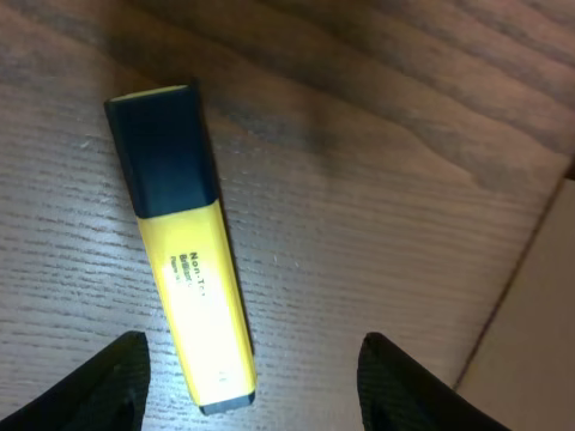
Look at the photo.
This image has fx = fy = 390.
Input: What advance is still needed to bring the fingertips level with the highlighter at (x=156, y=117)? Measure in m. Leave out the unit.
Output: 0.032
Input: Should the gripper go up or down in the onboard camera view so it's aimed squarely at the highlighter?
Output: up
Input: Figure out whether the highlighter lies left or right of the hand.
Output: left
